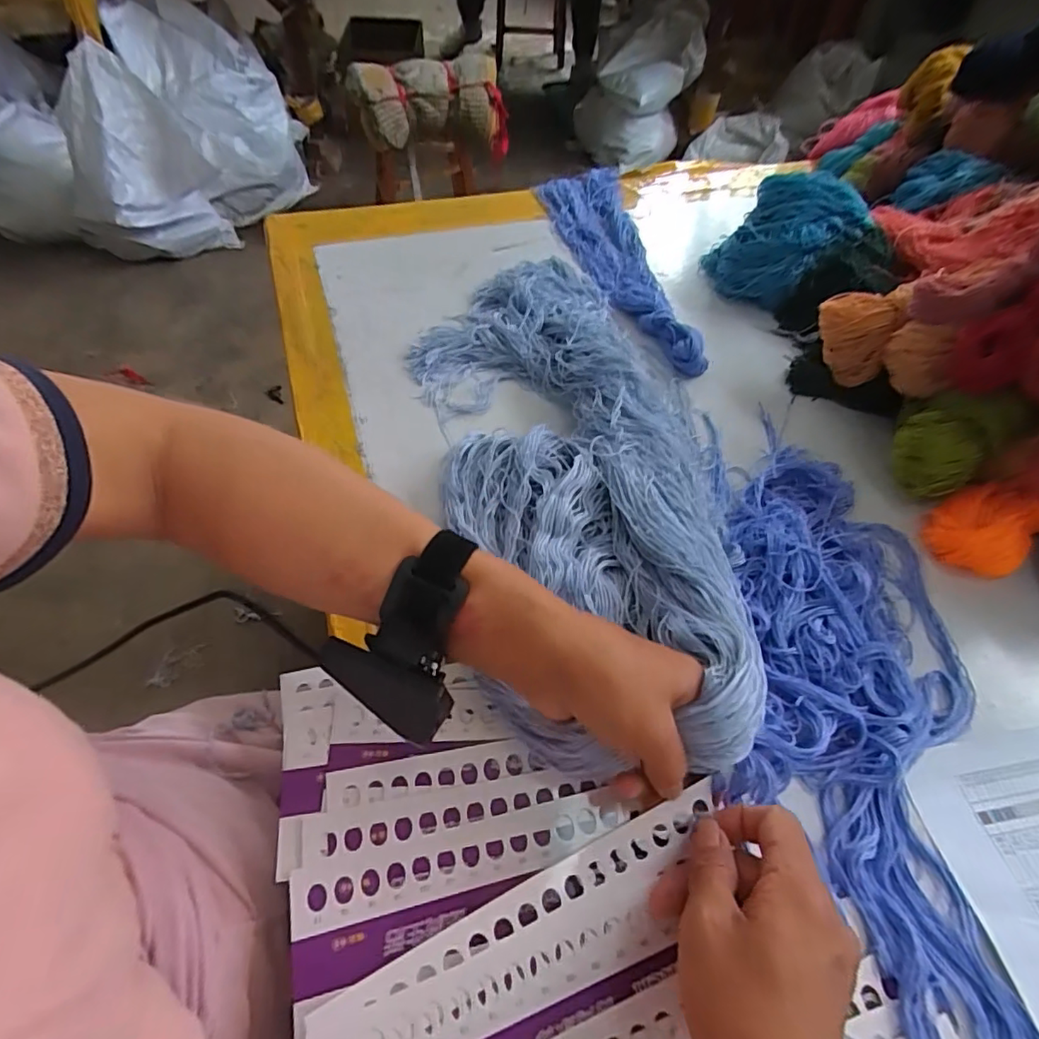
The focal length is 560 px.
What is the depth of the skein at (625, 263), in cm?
65.1
